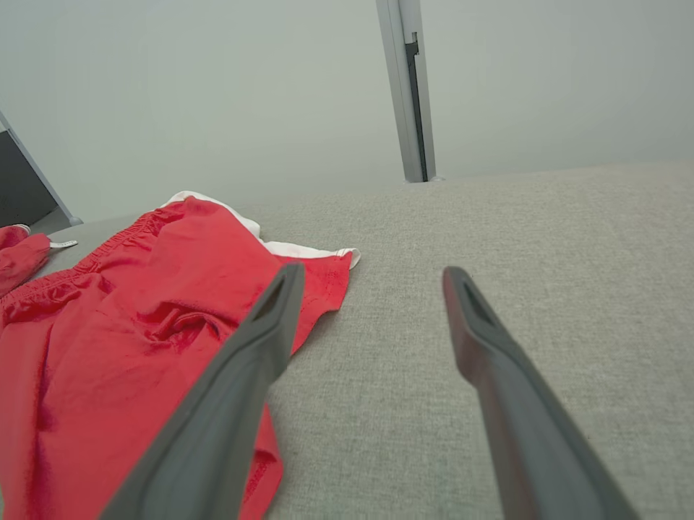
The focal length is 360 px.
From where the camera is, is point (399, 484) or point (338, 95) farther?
point (338, 95)

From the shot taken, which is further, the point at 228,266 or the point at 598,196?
the point at 598,196

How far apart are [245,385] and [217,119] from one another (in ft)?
2.569

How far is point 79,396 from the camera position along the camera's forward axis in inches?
8.66

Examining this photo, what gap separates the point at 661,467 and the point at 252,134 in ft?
2.534

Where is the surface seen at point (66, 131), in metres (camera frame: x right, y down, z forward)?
(-0.669, -0.308, 0.876)

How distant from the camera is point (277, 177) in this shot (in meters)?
0.787

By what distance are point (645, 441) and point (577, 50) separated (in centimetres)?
58.2

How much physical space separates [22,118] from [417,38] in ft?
3.174

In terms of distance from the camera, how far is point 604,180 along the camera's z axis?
32.0cm

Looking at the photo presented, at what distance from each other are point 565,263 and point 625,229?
66mm

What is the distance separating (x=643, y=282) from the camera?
0.654ft

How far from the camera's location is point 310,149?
726 millimetres

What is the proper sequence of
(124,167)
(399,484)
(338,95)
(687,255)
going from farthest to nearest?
1. (124,167)
2. (338,95)
3. (687,255)
4. (399,484)

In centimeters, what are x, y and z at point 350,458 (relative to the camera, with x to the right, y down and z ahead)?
(0.2, 9.3, 16.5)

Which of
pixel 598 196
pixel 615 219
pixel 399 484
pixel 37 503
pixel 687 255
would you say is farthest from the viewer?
pixel 598 196

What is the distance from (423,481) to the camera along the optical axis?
15.0cm

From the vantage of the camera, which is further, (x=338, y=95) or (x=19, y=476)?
(x=338, y=95)

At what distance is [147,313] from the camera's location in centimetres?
24.7

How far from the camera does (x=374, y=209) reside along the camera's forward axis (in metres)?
0.364

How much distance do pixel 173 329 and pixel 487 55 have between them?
1.917 feet

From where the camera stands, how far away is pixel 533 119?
571 mm

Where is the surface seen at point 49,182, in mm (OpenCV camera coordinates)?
(-805, -211, 999)
